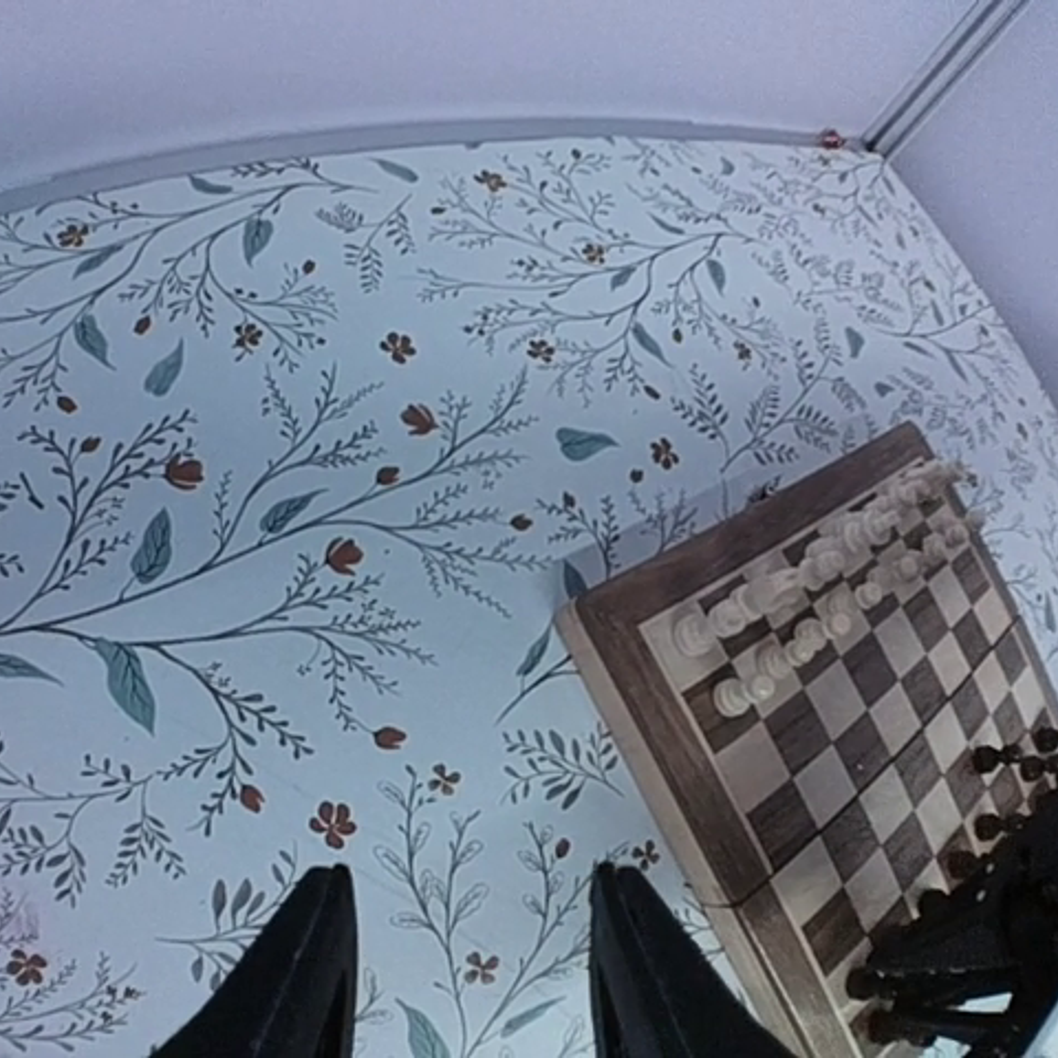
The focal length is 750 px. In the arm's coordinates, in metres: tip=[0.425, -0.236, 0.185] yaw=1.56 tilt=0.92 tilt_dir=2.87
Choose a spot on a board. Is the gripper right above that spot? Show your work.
Board: pixel (810, 814)
Going straight down, the gripper lands at: (319, 864)
Error right in the image ≈ 0.202 m
Error up in the image ≈ 0.012 m
Image right, in the arm's axes = (cos(yaw), sin(yaw)) = (cos(1.56), sin(1.56)) = (0.011, 1.000)
Image up, in the arm's axes = (-sin(yaw), cos(yaw)) = (-1.000, 0.011)
Move = error right * image right + error up * image up = 0.202 * (0.011, 1.000) + 0.012 * (-1.000, 0.011) = (-0.010, 0.202) m
New position = tip + move = (0.425, -0.236) + (-0.010, 0.202) = (0.415, -0.034) m
Distance to move = sqrt((-0.010)^2 + 0.202^2) = 0.202 m
Lined up (within 0.02 m)? 0.202 >= 0.02, so no
